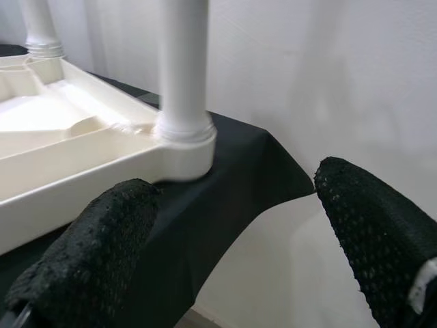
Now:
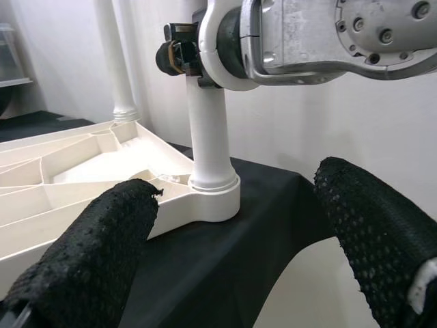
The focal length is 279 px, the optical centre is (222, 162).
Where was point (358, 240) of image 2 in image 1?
on the gripper
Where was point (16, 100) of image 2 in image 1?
out of view
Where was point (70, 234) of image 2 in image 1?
on the gripper
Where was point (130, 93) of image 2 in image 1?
[51, 19]
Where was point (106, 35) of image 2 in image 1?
out of view
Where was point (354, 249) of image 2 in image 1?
on the gripper
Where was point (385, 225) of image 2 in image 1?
on the gripper
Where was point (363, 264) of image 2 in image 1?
on the gripper
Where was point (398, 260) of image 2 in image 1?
on the gripper
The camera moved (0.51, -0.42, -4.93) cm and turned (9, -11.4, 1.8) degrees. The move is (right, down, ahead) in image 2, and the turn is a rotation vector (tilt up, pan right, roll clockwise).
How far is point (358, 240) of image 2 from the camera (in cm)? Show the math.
Same point in image 1: it moves with the camera, so can't triangulate
Estimated depth ≈ 7.5 cm
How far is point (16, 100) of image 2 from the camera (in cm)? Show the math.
Same point in image 1: out of view, so can't triangulate
Estimated depth ≈ 84.7 cm
